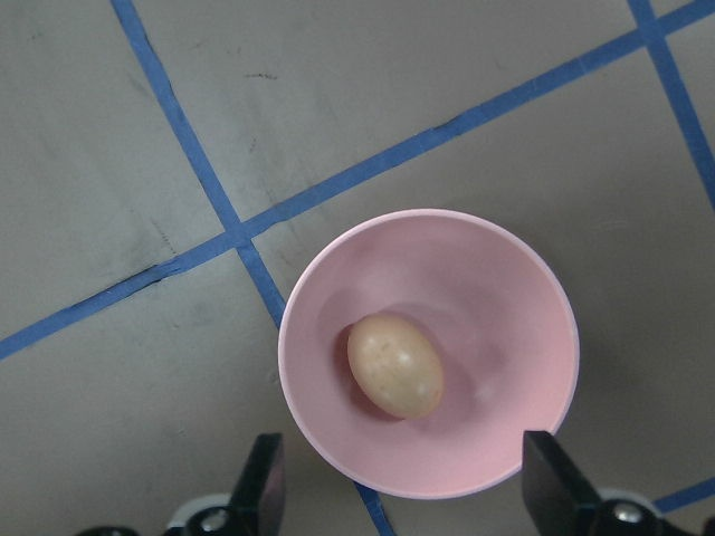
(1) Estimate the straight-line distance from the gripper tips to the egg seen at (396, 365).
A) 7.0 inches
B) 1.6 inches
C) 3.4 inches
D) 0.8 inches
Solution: C)
